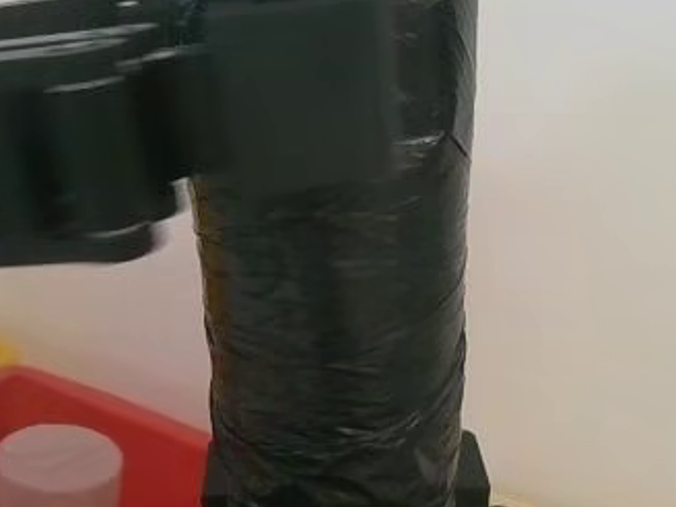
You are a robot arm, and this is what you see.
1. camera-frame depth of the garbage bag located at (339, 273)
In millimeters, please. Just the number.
113
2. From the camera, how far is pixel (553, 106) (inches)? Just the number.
13.4
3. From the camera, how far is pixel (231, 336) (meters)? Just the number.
0.127
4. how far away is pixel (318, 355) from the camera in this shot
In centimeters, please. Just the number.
12.0
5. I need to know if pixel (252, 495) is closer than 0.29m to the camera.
yes
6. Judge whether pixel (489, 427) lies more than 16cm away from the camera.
yes
